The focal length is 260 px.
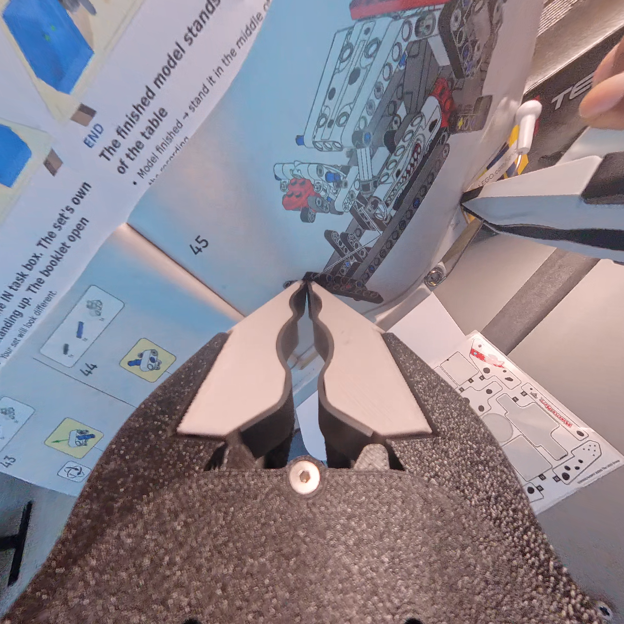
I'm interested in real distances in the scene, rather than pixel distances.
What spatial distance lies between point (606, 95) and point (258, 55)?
0.109 m

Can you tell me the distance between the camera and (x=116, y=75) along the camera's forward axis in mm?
97

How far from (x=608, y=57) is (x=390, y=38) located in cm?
7.5

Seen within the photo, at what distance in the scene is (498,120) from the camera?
0.395 ft

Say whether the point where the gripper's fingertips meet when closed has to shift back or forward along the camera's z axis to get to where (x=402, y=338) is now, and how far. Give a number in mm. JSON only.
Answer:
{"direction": "forward", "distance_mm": 154}

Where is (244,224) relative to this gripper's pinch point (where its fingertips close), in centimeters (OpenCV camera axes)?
(-3.1, -2.5, -3.5)

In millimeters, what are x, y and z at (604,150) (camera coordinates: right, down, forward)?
(96, -53, 86)

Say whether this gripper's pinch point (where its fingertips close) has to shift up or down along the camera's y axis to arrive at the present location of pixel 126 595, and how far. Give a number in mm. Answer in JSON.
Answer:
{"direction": "down", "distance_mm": 56}

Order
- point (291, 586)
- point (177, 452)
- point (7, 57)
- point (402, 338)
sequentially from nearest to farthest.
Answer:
point (291, 586)
point (177, 452)
point (7, 57)
point (402, 338)

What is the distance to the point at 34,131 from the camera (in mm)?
98

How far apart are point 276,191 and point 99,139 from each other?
72mm

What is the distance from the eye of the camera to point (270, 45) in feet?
0.262

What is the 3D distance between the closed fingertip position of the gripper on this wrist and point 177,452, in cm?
10.8

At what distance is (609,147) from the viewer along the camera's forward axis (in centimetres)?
8.5

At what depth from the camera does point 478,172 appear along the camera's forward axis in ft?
0.424

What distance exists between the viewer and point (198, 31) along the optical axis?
0.082m

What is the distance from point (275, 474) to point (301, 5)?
0.123 metres

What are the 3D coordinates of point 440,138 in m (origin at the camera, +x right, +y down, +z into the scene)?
(0.054, -0.073, 0.110)

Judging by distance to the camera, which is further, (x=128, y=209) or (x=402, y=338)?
(x=402, y=338)

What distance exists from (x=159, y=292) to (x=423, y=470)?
0.124m

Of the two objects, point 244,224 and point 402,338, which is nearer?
point 244,224

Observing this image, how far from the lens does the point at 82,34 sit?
9.1cm

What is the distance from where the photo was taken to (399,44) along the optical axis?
0.279 feet

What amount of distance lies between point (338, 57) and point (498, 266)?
0.918 ft

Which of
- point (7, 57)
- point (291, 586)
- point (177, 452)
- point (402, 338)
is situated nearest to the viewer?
point (291, 586)

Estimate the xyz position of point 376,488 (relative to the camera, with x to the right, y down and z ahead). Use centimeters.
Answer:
(1.3, 3.4, 5.1)
